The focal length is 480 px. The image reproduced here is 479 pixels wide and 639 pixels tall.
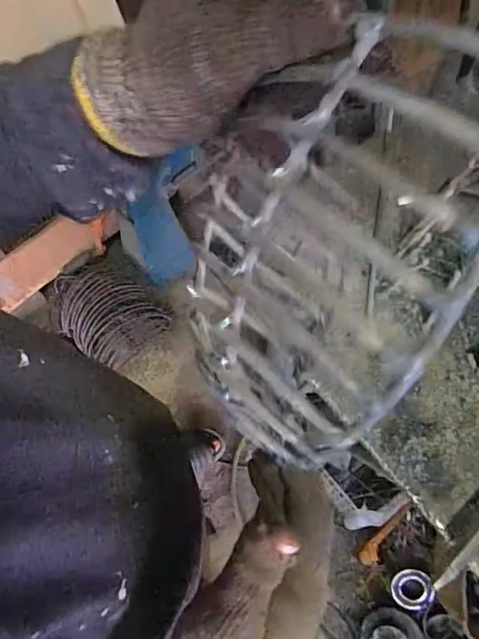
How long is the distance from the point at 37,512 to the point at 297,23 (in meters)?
0.24

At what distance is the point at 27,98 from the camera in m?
0.25

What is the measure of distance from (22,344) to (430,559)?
1086 millimetres

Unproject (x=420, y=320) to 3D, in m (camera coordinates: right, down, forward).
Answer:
(0.057, 0.000, 0.153)

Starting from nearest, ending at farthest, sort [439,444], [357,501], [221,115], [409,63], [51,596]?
[409,63]
[221,115]
[51,596]
[439,444]
[357,501]

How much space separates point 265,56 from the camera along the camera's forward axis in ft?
0.58

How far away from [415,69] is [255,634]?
251 mm

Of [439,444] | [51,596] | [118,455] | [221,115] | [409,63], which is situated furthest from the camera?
[439,444]

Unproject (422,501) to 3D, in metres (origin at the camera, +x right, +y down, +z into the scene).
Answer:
(0.145, 0.142, 0.386)

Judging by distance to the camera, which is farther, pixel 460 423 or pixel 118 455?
pixel 460 423

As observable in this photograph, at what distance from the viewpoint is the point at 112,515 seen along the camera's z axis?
0.28 m

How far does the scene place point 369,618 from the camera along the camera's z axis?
1086mm

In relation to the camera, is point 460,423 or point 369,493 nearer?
point 460,423

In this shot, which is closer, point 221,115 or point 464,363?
point 221,115

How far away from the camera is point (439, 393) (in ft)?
1.41

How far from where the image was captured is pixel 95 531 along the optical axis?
261 millimetres

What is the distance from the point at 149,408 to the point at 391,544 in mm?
952

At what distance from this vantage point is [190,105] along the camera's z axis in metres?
0.21

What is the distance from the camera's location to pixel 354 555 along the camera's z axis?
113.8 centimetres

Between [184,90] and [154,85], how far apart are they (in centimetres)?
1.7

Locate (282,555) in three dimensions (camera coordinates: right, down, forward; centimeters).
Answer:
(2.0, 11.0, 23.0)

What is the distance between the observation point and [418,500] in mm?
387

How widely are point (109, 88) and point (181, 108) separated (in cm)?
4.8
